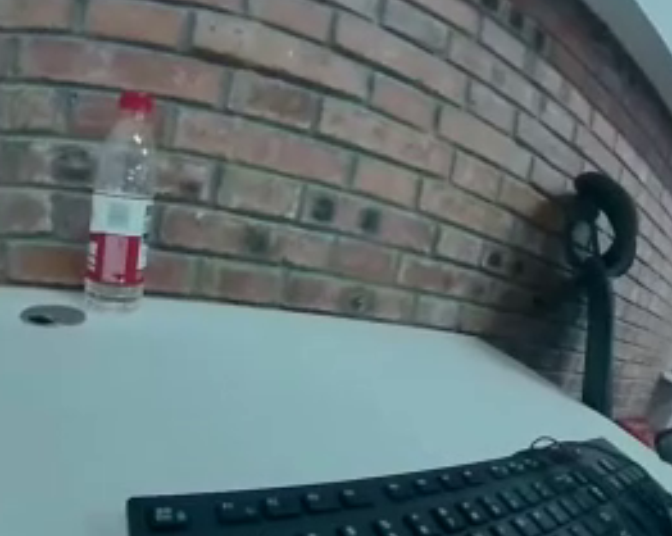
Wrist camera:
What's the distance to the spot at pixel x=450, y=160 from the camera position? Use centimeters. Around 63.8 centimeters.
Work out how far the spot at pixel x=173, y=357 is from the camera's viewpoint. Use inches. Around 12.0 inches.
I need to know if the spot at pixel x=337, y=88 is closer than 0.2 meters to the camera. No.
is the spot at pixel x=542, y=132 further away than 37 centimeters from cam Yes.
